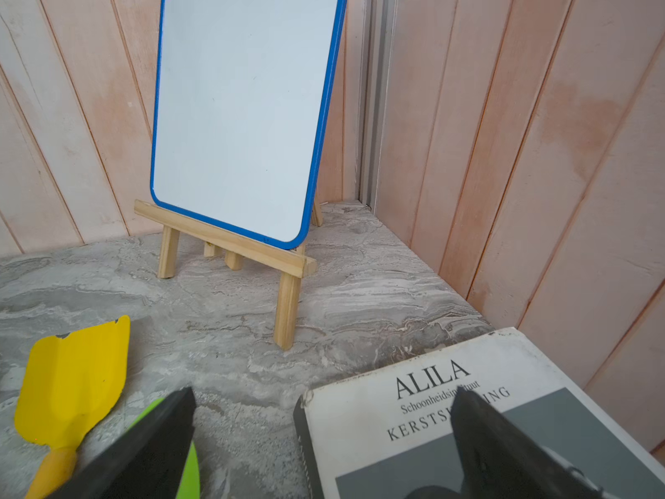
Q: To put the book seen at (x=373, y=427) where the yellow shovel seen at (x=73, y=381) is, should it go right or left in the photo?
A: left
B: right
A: A: left
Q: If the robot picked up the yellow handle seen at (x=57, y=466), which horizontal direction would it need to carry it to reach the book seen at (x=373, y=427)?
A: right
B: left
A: A: right
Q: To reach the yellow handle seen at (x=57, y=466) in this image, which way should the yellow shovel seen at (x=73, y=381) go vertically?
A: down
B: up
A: A: down
